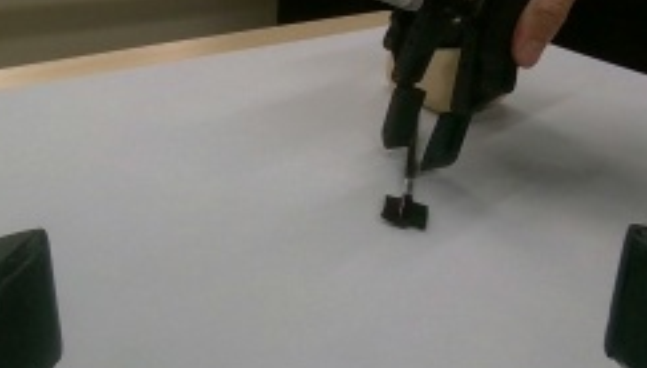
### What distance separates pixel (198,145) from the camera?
36.9 cm

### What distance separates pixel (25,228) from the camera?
27.4 cm

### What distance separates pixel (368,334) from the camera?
24.4 cm

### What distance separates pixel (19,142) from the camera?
34.5 cm

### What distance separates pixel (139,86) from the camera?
43.9 cm

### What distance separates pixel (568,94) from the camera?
53.4 cm

